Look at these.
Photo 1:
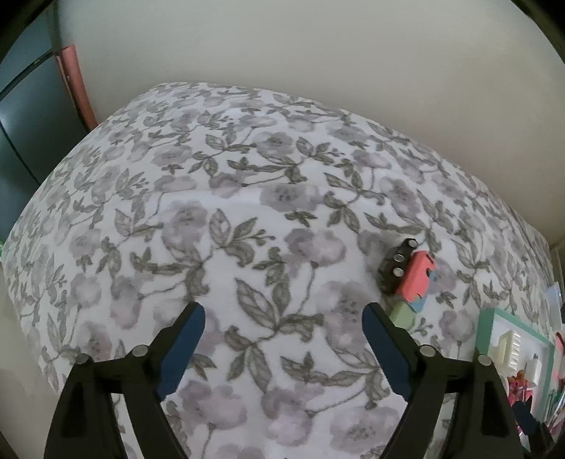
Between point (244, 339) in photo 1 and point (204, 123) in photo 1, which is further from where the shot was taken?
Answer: point (204, 123) in photo 1
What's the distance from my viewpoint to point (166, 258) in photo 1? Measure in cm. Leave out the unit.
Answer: 23.1
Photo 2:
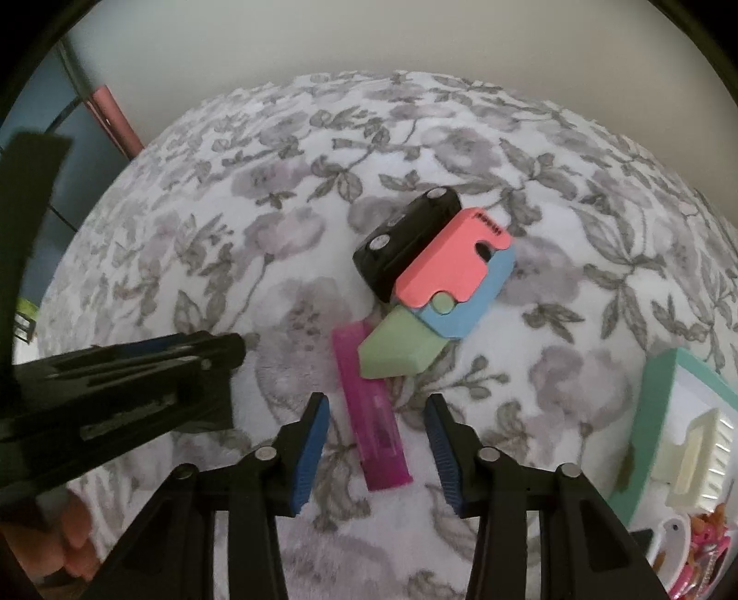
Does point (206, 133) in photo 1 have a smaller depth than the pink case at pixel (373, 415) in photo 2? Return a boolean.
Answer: false
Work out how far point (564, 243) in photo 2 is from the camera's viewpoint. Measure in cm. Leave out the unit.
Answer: 14.7
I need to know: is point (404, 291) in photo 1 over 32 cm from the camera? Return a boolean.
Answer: false
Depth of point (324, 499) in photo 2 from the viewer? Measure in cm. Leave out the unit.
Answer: 11.8
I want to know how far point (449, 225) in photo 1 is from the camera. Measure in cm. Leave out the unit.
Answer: 27.6
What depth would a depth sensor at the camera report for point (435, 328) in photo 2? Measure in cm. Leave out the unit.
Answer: 12.3
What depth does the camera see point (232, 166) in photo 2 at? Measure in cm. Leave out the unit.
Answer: 24.5
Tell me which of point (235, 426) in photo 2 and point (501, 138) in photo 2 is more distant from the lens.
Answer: point (501, 138) in photo 2
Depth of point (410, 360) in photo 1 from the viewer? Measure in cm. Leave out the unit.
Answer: 6.2
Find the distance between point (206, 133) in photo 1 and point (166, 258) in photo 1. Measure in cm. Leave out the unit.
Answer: 24.3
